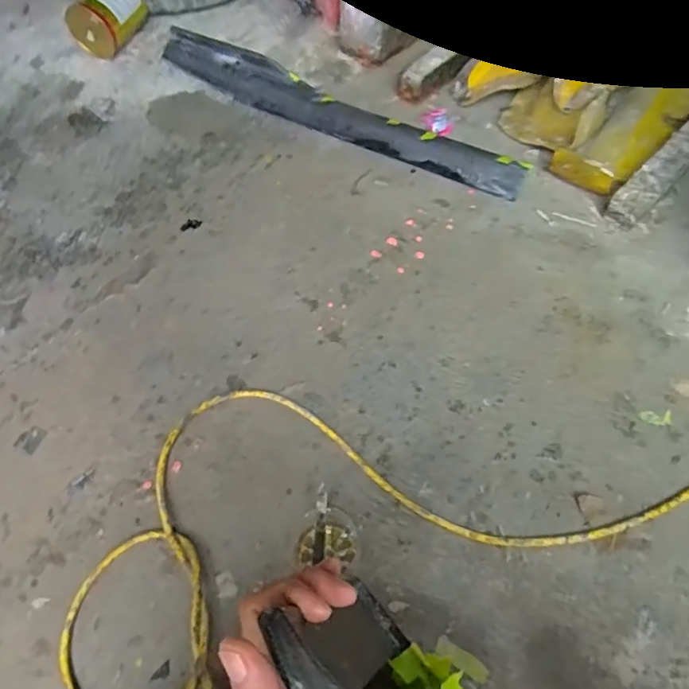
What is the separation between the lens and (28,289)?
2.814 ft

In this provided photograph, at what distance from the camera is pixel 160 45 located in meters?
1.16

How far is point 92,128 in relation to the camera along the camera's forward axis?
1.05 meters

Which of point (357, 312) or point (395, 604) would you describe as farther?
point (357, 312)

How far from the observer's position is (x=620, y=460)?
0.67 meters

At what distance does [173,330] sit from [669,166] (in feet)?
2.70

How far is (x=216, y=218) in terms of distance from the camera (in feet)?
2.99

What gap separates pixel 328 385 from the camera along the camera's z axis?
29.28 inches

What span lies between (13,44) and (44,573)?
1183 mm

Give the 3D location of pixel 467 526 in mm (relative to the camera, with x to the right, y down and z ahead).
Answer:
(150, 223, 641)

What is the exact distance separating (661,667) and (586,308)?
45.8 cm

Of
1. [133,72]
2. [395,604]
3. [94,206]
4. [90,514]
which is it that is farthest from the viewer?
[133,72]

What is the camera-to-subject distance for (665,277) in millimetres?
806

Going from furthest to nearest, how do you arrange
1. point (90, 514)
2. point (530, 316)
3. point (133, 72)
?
point (133, 72) → point (530, 316) → point (90, 514)

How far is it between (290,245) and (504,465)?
47.6 cm

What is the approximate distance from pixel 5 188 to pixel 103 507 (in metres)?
0.67

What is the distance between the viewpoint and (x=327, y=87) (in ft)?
3.43

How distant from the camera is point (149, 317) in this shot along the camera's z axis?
0.82 meters

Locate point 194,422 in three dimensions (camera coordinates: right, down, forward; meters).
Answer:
(-0.208, 0.108, 0.725)

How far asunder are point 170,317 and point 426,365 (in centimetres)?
40.0

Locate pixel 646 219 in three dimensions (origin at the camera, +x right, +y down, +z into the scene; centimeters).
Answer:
(49.5, -20.4, 85.7)

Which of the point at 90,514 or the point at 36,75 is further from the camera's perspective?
the point at 36,75

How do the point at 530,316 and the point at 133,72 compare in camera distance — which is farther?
the point at 133,72
